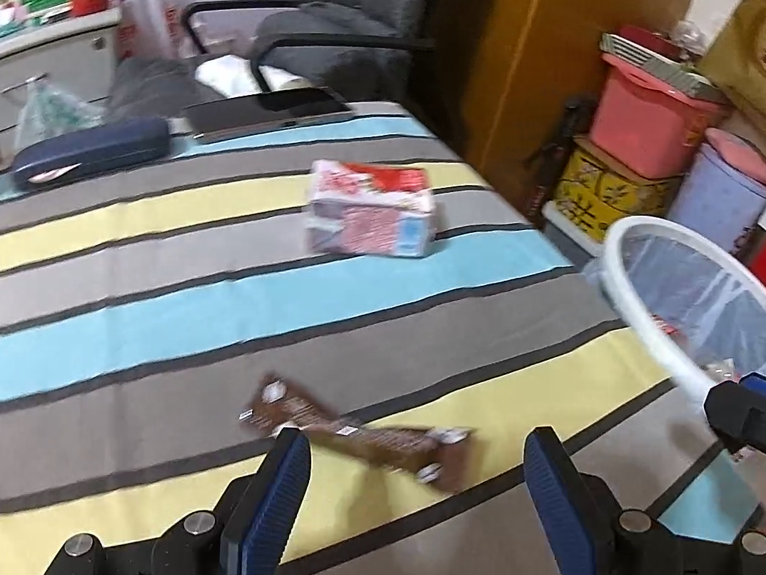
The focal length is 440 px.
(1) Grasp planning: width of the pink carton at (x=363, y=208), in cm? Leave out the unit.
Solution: 7.1
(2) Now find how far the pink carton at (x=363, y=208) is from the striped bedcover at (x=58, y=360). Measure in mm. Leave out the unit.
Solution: 180
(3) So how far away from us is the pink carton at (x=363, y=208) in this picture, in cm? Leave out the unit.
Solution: 23.3
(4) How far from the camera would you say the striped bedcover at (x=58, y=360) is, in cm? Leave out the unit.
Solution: 15.8
